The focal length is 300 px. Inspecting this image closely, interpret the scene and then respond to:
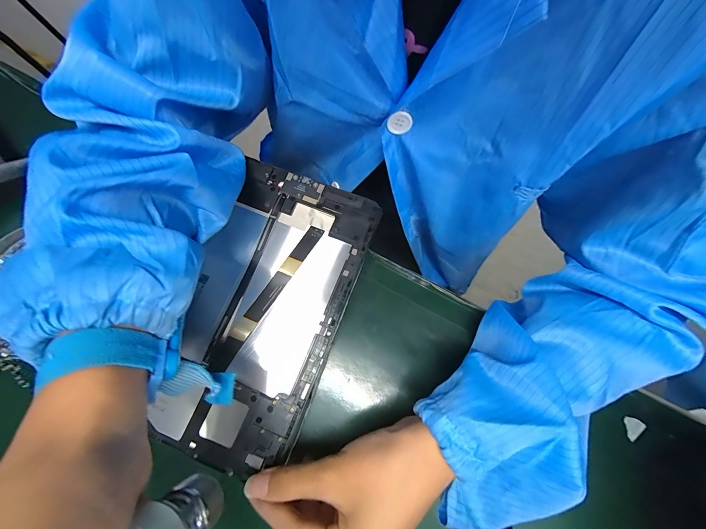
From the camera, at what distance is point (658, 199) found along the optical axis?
0.195 metres

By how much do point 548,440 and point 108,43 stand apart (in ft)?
1.266

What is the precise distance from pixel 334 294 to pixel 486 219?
0.150 metres

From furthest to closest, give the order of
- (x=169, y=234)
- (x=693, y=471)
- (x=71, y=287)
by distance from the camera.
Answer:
(x=693, y=471) > (x=169, y=234) > (x=71, y=287)

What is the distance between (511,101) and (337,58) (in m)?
0.124

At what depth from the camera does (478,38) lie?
157mm

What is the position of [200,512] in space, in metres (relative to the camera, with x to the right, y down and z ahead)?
(-0.074, 0.120, 0.147)

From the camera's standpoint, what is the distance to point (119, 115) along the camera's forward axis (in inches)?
7.73

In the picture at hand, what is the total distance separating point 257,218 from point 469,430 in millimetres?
232

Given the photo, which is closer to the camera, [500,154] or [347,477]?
[347,477]

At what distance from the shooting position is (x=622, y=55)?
6.16 inches

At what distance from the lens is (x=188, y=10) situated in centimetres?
18.7

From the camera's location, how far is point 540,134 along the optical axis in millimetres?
201

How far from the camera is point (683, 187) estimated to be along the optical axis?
18.2cm

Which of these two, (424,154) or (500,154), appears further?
(424,154)

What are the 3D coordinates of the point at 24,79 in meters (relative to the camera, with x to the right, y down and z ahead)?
(-0.377, -0.213, 0.347)

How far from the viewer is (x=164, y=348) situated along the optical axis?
163 mm

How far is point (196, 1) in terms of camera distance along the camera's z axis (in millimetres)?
186

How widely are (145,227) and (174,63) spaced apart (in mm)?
120

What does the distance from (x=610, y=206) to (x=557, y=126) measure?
0.091 metres

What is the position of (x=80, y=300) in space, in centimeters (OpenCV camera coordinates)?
(-12.2, 1.6, 13.5)

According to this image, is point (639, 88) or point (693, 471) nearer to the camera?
point (639, 88)

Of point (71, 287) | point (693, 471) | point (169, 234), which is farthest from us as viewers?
point (693, 471)
